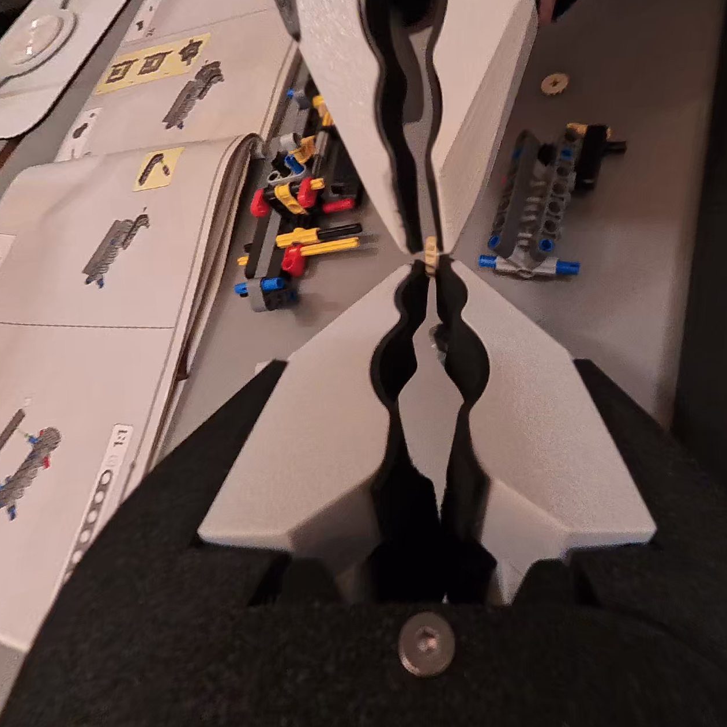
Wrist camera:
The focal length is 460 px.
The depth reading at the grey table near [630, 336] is 15.7 centimeters.
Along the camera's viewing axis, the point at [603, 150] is 17.3 centimeters out.
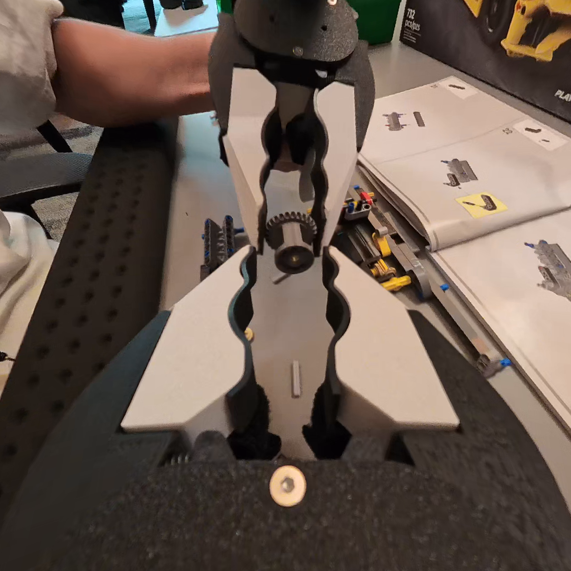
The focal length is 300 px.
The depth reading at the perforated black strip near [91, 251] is 27.4 centimeters.
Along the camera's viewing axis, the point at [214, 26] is 63.4 centimeters out.
